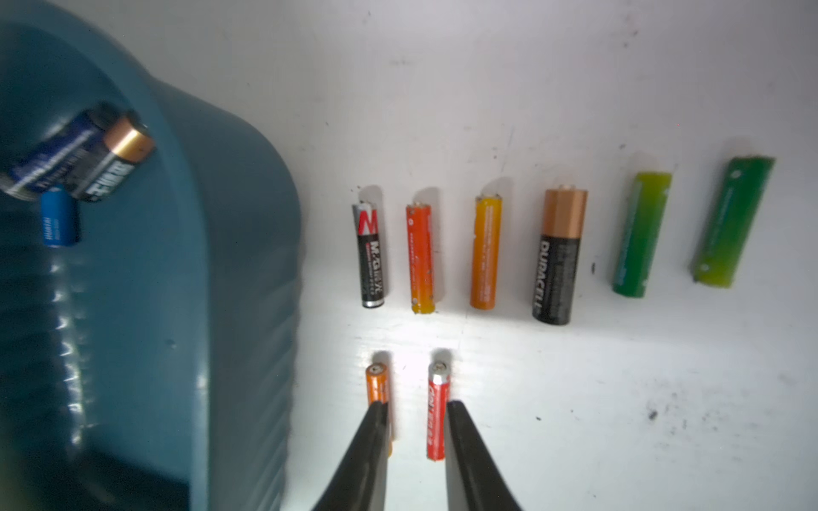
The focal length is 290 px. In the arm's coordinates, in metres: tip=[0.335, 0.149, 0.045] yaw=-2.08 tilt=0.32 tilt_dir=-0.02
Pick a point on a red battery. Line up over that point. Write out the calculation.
Red battery: at (436, 411)
Going straight down, the gripper lands at: (422, 355)
Offset right in the image ≈ 0.007 m
Offset up in the image ≈ -0.020 m
Image right, in the arm's axes = (cos(yaw), sin(yaw)) = (cos(-2.08), sin(-2.08)) = (-0.487, -0.873)
Image up, in the arm's axes = (-sin(yaw), cos(yaw)) = (0.873, -0.487)
Move = offset right * image right + offset up * image up = 0.007 * (-0.487, -0.873) + (-0.020) * (0.873, -0.487) = (-0.021, 0.004) m
Goal = tip + move = (0.335, 0.149) + (-0.021, 0.004) = (0.314, 0.153) m
Length of the move = sqrt((-0.021)^2 + 0.004^2) = 0.021 m
Lined up before moving (within 0.02 m)? 0.021 >= 0.02, so no
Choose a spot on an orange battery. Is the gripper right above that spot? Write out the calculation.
Orange battery: at (378, 384)
Going straight down, the gripper lands at: (422, 355)
Offset right in the image ≈ -0.019 m
Offset up in the image ≈ -0.011 m
Image right, in the arm's axes = (cos(yaw), sin(yaw)) = (cos(-2.08), sin(-2.08)) = (-0.487, -0.873)
Image up, in the arm's axes = (-sin(yaw), cos(yaw)) = (0.873, -0.487)
Move = offset right * image right + offset up * image up = -0.019 * (-0.487, -0.873) + (-0.011) * (0.873, -0.487) = (0.000, 0.022) m
Goal = tip + move = (0.335, 0.149) + (0.000, 0.022) = (0.335, 0.171) m
Length of the move = sqrt(0.000^2 + 0.022^2) = 0.022 m
Lined up (within 0.02 m)? 0.022 >= 0.02, so no
